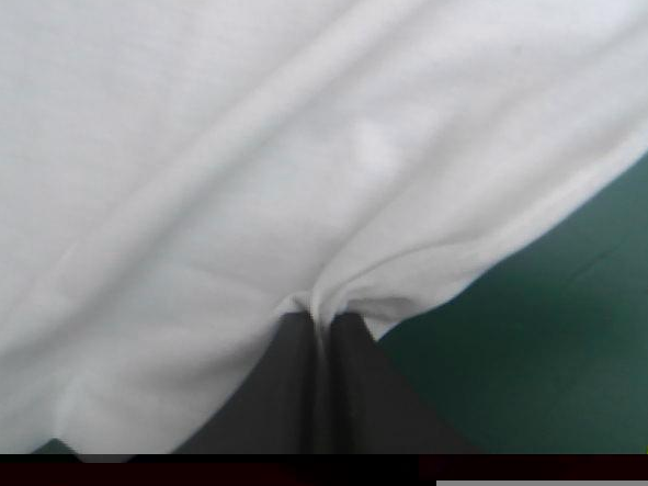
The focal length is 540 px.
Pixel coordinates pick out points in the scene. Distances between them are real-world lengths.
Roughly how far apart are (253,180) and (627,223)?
0.08 metres

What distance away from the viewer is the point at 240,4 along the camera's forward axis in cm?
10.7

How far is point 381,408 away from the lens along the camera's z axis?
8.2 centimetres

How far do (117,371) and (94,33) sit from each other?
3.02 inches

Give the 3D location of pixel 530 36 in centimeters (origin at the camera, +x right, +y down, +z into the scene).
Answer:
(3.9, -3.9, 10.2)

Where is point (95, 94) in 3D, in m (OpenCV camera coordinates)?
(-0.049, -0.032, 0.115)

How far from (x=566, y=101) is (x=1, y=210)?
0.12 metres

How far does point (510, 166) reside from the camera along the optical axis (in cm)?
10.8

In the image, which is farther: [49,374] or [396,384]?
[49,374]

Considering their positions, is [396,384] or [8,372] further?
[8,372]

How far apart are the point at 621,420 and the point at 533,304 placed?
0.03 meters

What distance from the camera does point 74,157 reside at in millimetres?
119

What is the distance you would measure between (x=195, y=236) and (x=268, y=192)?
0.02 meters

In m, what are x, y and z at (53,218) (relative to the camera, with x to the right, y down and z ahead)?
(-0.062, -0.006, 0.123)

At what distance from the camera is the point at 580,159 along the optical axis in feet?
0.35

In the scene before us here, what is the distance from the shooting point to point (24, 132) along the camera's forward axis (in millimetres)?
119

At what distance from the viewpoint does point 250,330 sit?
0.400 ft

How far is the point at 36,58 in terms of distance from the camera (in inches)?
4.48

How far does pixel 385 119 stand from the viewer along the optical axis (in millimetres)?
109

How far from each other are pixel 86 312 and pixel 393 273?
7.0 cm
